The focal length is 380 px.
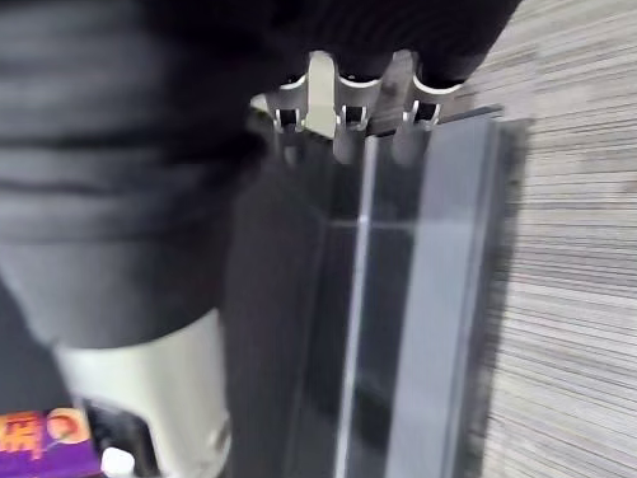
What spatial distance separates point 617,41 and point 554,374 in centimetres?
48.8

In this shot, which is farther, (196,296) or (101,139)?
(196,296)

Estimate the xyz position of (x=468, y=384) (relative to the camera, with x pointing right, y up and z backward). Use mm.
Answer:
(205, -201, -546)

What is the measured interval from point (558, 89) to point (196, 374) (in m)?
0.72

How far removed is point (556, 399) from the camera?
0.58 metres

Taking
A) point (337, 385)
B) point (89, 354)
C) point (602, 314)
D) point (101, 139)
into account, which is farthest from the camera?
point (337, 385)

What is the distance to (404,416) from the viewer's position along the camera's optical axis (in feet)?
1.96

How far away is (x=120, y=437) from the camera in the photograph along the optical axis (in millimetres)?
95

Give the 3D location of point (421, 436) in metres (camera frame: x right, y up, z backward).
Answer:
(0.149, -0.289, -0.573)

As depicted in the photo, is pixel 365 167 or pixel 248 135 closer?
pixel 248 135

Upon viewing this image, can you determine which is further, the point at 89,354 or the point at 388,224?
the point at 388,224

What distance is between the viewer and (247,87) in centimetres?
6.4

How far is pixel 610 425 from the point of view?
531 millimetres

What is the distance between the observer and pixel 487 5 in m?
0.07

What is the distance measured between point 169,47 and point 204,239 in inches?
1.45

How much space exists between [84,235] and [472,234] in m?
0.56

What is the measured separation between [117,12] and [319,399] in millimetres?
767

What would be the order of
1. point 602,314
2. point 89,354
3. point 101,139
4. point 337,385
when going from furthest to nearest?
point 337,385 > point 602,314 > point 89,354 > point 101,139

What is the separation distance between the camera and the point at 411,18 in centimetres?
7.2

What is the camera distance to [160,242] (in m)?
0.07

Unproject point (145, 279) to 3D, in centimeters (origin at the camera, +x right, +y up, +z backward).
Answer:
(-3.4, -0.8, -7.3)

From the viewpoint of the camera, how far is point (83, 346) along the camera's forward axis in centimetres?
8.0
